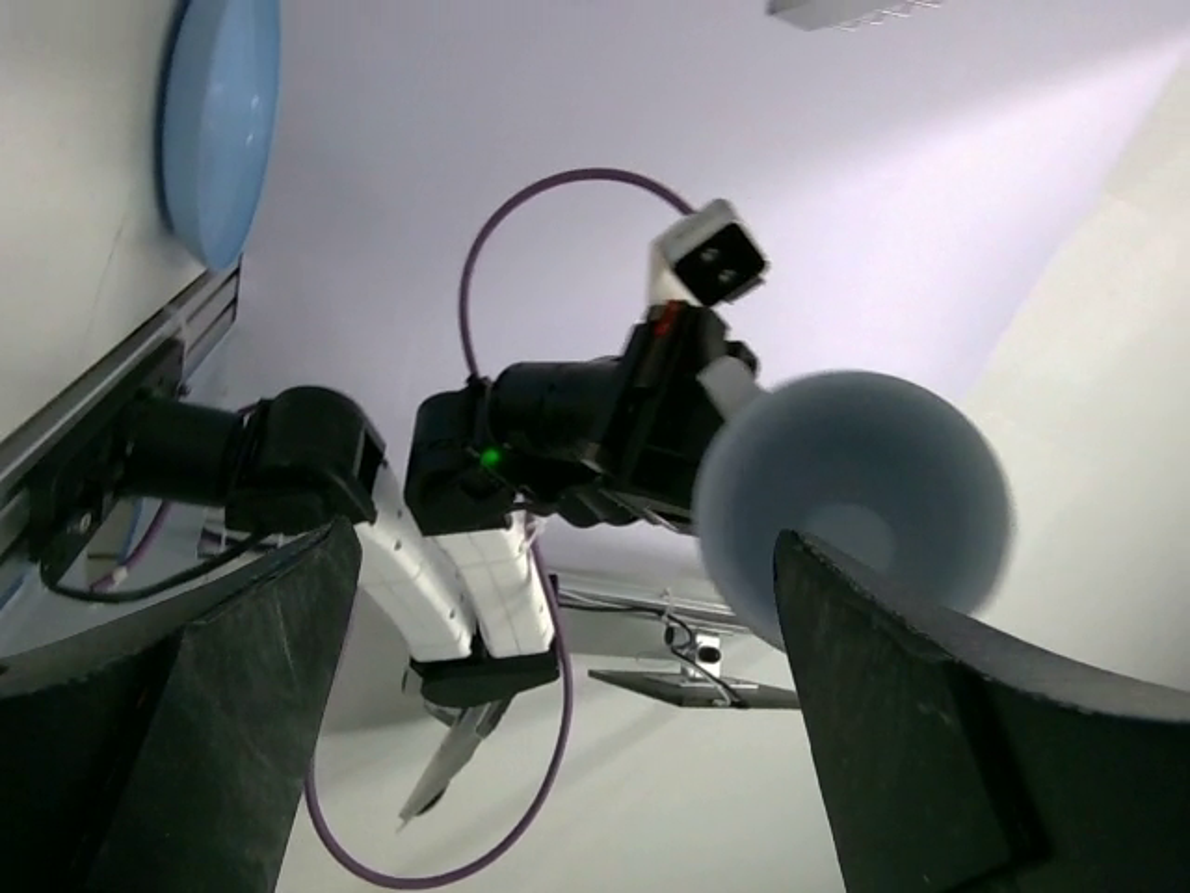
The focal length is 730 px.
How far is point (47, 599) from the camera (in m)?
0.386
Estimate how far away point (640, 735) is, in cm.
122.8
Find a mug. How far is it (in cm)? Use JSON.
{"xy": [856, 503], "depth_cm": 22.1}
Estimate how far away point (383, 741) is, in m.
1.116
